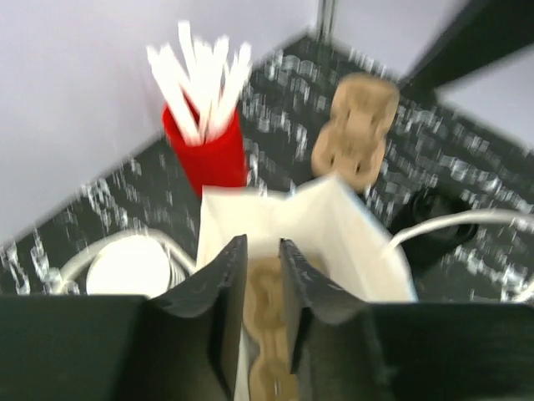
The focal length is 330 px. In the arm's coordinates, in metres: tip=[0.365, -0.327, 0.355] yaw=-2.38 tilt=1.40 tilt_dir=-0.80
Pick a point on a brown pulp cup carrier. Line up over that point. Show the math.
Brown pulp cup carrier: at (349, 148)
Going straight down, the gripper lands at: (279, 344)
Gap right in the image ≈ 0.120 m
Gap up in the image ≈ 0.301 m
Image right, in the arm's axes = (cos(yaw), sin(yaw)) = (cos(-2.38), sin(-2.38)) = (-0.724, -0.690)
Image up, in the arm's axes = (-sin(yaw), cos(yaw)) = (0.690, -0.724)
Move = gap right × image right + gap up × image up = 0.120 × (-0.724, -0.690) + 0.301 × (0.690, -0.724) = (0.121, -0.301) m
Target = tip + move = (0.365, -0.327) + (0.121, -0.301) = (0.486, -0.628) m
Length of the move = √(0.121² + (-0.301)²) = 0.324 m
Lined up to begin with (within 0.02 m)? 0.324 ≥ 0.02, so no
